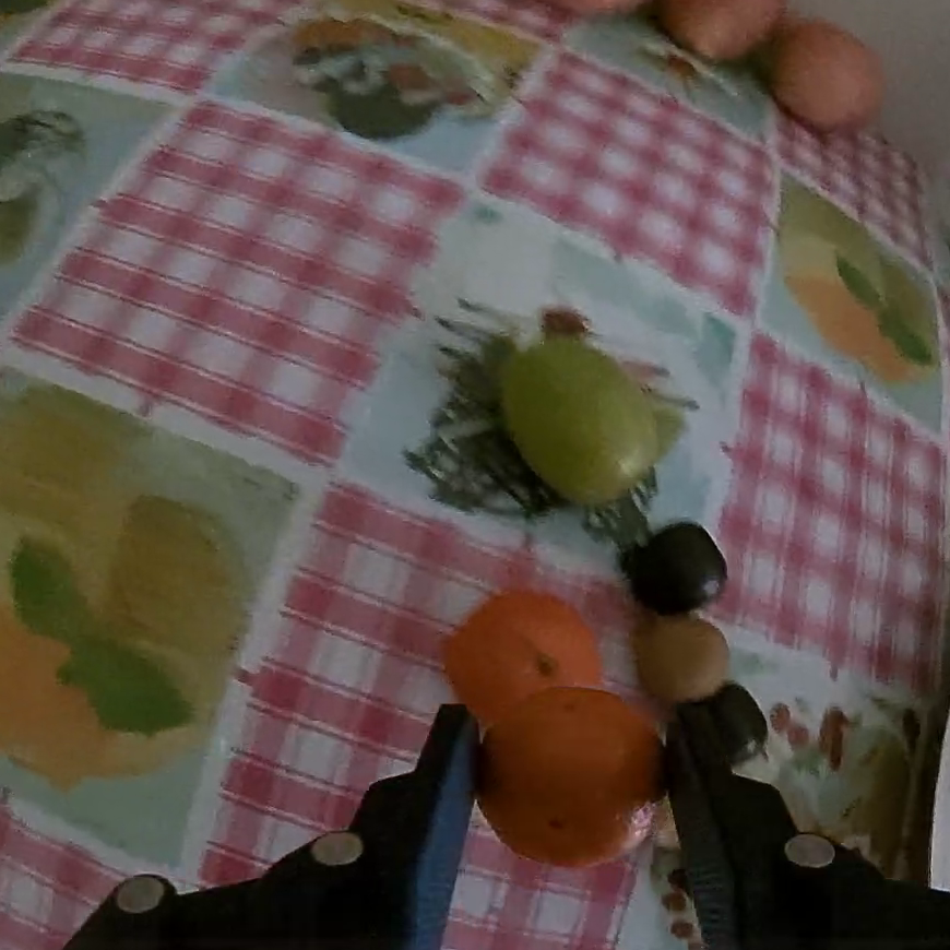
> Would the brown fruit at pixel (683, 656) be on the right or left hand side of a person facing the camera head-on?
left
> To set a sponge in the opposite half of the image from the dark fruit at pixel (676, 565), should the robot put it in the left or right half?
left
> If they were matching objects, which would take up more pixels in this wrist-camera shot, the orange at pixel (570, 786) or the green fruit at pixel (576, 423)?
the orange
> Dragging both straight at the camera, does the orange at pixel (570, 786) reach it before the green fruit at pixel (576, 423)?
yes
